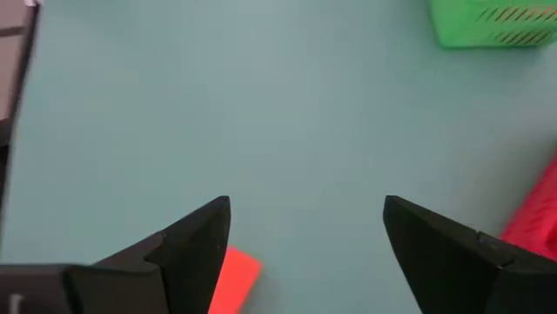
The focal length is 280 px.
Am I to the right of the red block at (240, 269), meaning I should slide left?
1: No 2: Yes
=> 2
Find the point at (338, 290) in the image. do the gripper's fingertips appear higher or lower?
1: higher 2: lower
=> 1
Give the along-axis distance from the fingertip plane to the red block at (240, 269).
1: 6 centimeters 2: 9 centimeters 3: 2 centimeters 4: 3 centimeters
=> 4
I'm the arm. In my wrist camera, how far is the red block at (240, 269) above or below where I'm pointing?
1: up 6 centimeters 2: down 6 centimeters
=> 2
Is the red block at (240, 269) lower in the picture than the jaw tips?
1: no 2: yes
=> 2
